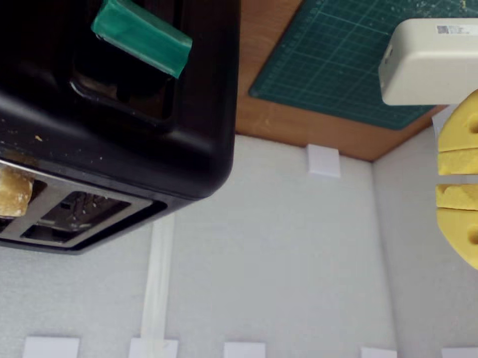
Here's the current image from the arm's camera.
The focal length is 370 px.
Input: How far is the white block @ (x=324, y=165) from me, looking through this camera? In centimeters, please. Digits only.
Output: 79.1
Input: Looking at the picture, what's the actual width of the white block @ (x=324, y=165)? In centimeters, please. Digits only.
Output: 7.2
